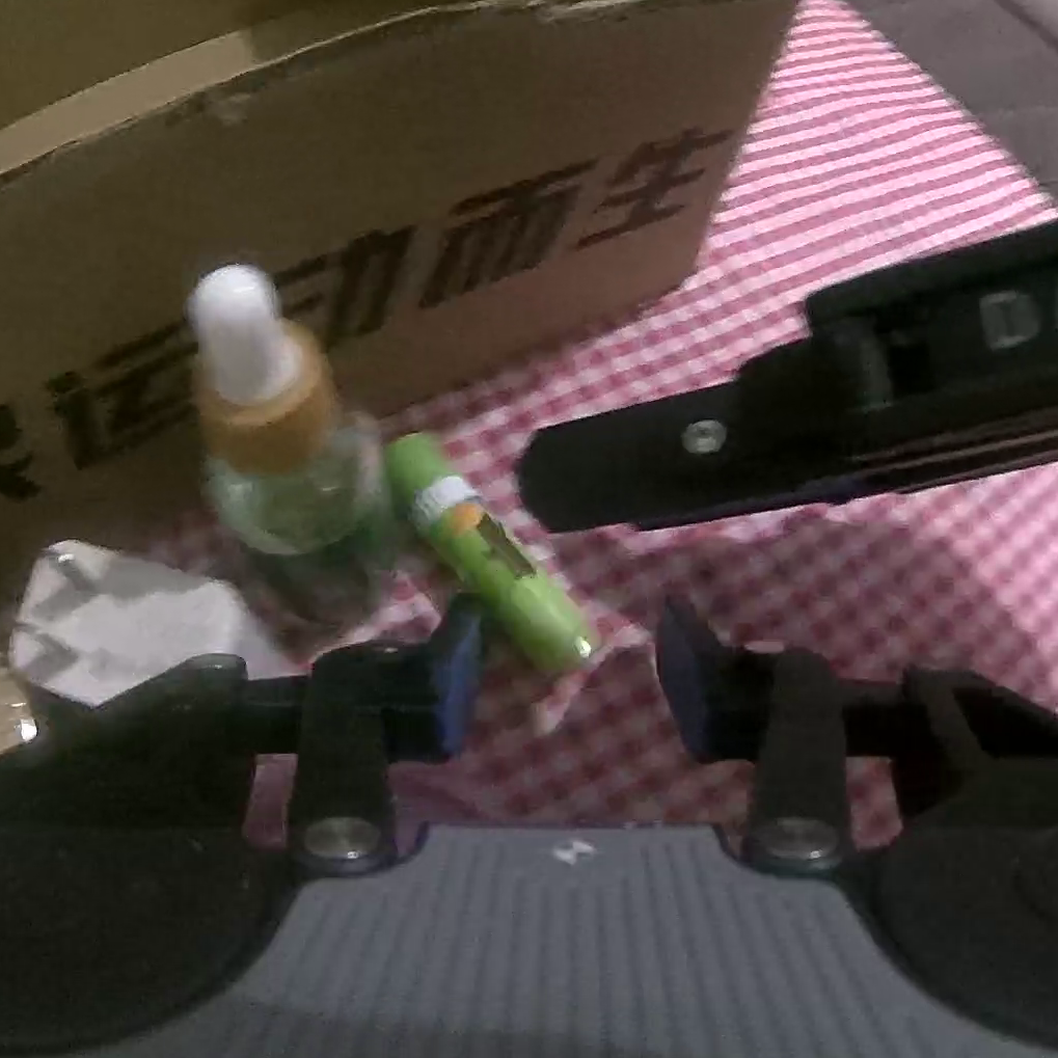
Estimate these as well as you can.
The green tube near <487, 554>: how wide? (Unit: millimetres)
Somewhere near 15 millimetres.
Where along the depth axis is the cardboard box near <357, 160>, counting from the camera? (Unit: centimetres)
Looks like 11.7 centimetres.
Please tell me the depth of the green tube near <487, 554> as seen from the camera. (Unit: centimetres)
The green tube near <487, 554> sits about 16.2 centimetres away.
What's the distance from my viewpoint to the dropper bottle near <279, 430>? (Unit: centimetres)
The camera is 10.6 centimetres from the dropper bottle near <279, 430>.
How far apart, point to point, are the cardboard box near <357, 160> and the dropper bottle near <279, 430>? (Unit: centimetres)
Just about 4.6 centimetres.
